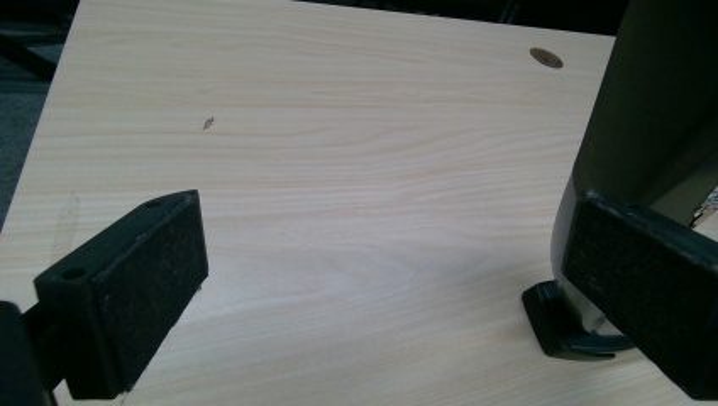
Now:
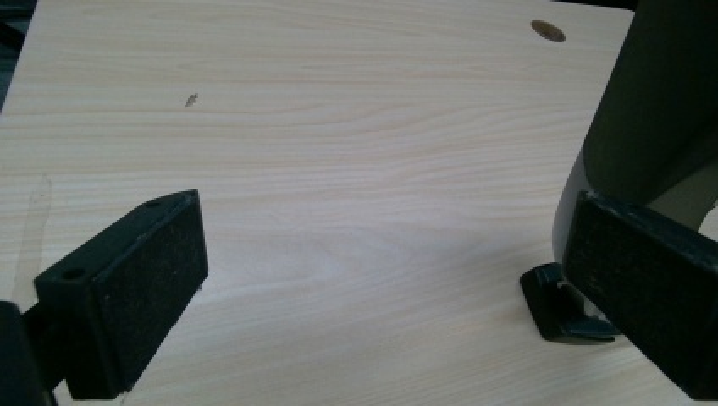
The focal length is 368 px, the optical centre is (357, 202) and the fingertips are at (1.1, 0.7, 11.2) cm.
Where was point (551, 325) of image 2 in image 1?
[552, 340]
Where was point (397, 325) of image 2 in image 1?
[403, 339]
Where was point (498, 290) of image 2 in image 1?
[501, 306]
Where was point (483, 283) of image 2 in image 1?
[486, 299]
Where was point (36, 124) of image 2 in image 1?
[66, 145]
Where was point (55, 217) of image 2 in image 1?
[81, 232]
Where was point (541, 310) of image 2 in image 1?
[542, 326]
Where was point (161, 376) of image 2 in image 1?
[179, 384]
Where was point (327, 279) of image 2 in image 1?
[336, 294]
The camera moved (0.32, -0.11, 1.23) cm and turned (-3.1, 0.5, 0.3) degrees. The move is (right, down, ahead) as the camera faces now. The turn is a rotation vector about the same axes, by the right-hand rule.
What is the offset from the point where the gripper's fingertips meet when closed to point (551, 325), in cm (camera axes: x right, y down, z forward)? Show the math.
Match in image 1: (552, 340)
Lens distortion: small
With the camera's turn undone = (552, 340) rotated by (3.1, -0.5, -0.3) degrees = (545, 316)
Parallax in y = 316 − 325 = -9 px, too small to triangulate
Estimated depth ≈ 22.3 cm
Right of the camera ≈ 11.9 cm
Down from the camera ≈ 7.6 cm
From the fingertips = (right, down, depth) − fingertips = (11.9, 7.6, 22.3) − (1.1, 0.7, 11.2) = (10.8, 6.9, 11.1) cm
Between the fingers? no
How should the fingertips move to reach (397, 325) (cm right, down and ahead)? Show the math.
Match in image 1: (403, 339)
Lens distortion: small
With the camera's turn undone = (403, 339) rotated by (3.1, -0.5, -0.3) degrees = (400, 316)
Parallax in y = 316 − 325 = -9 px, too small to triangulate
Estimated depth ≈ 21.0 cm
Right of the camera = (x − centre x) × depth ÷ focal length = (397 − 357) × 21.0 ÷ 368 = 2.3 cm
Down from the camera = (y − centre y) × depth ÷ focal length = (325 − 202) × 21.0 ÷ 368 = 7.0 cm
From the fingertips = (right, down, depth) − fingertips = (2.3, 7.0, 21.0) − (1.1, 0.7, 11.2) = (1.2, 6.3, 9.8) cm
Between the fingers? no
